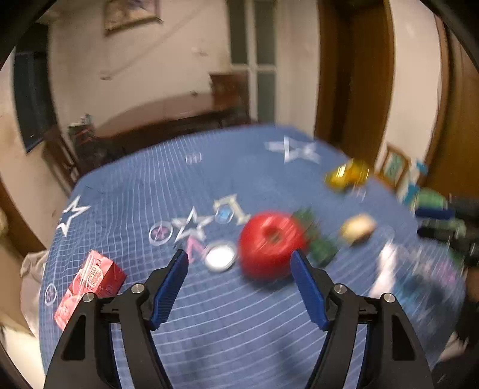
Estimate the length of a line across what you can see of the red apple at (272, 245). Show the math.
Real span ≈ 7.2 cm
Endpoints: (272, 212), (272, 279)
Apparent span = 279 - 212 = 67 px
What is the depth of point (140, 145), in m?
0.798
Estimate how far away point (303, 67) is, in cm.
158.8
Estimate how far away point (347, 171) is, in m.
0.317
